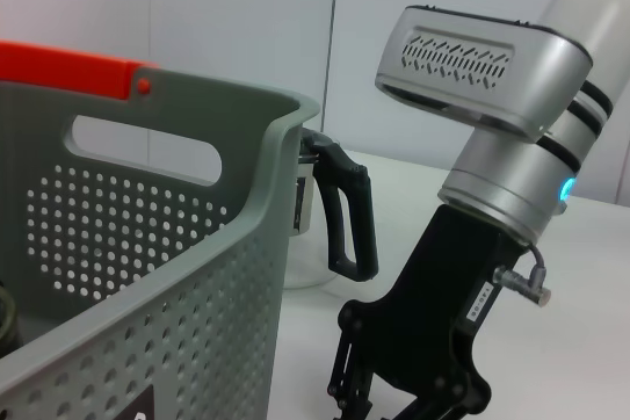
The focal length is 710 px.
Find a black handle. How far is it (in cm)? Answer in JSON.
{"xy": [338, 173], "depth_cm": 53.5}
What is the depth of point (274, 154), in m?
0.30
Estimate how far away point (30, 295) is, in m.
0.48
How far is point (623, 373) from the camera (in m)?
0.50
